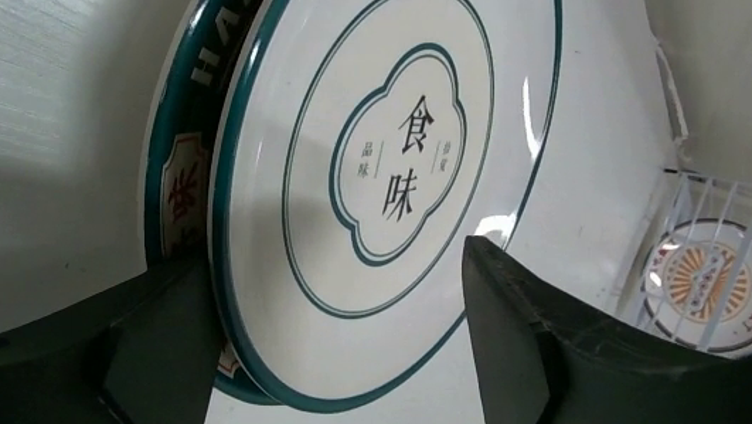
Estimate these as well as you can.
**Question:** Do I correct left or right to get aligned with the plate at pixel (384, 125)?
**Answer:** Right

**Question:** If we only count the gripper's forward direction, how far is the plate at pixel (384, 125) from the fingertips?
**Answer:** Roughly 46 mm

